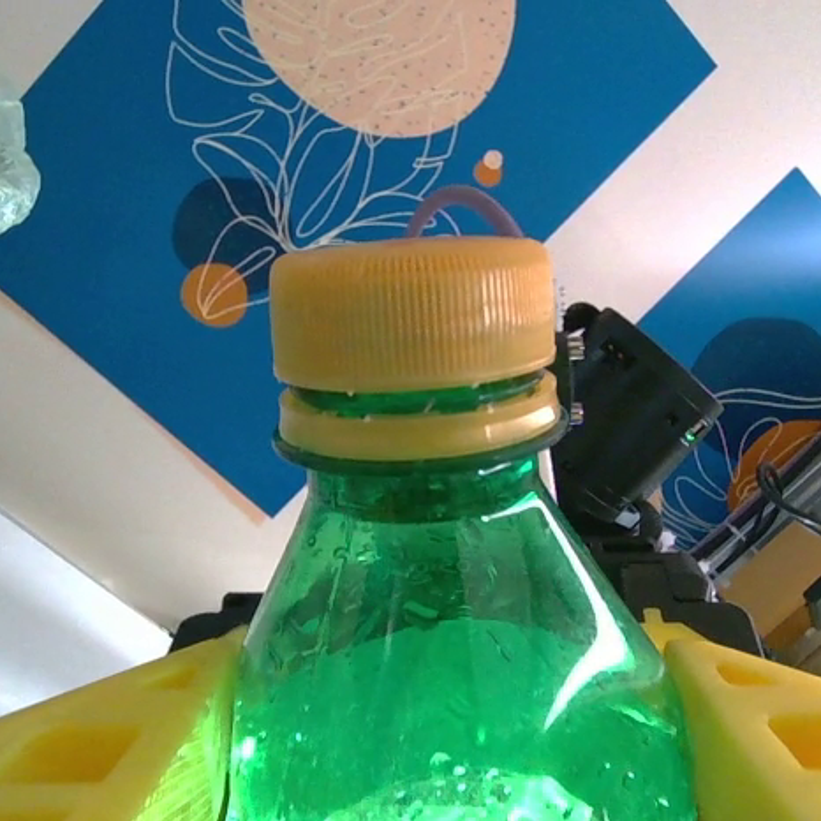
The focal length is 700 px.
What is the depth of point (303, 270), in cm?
6.7
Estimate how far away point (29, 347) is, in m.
0.65
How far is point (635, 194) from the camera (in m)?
0.66
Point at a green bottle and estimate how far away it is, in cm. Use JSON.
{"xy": [450, 682], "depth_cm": 6.6}
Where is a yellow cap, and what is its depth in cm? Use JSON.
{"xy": [399, 316], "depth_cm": 6.4}
